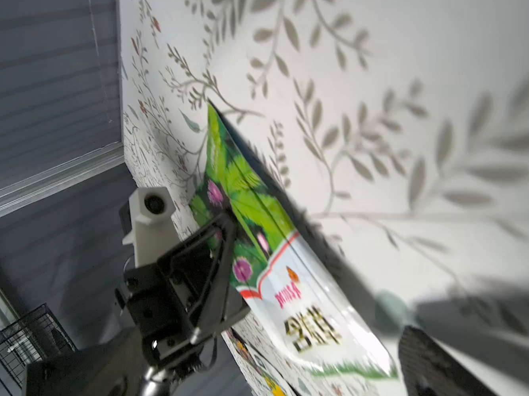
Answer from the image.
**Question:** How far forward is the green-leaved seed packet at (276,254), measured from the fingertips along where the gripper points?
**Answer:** approximately 5.3 centimeters

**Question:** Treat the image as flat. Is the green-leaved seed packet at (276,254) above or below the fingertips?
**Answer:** above

